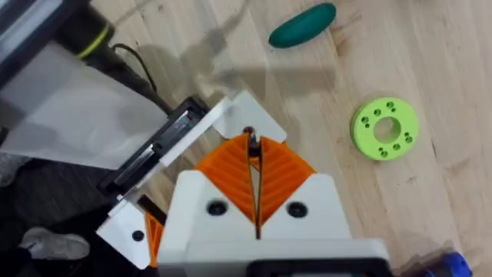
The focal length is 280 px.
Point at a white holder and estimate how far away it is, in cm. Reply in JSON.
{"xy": [234, 111], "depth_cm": 22.4}
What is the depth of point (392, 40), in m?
0.378
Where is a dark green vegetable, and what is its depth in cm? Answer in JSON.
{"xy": [302, 25], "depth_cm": 35.0}
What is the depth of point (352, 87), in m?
0.392
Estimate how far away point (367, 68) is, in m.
0.386
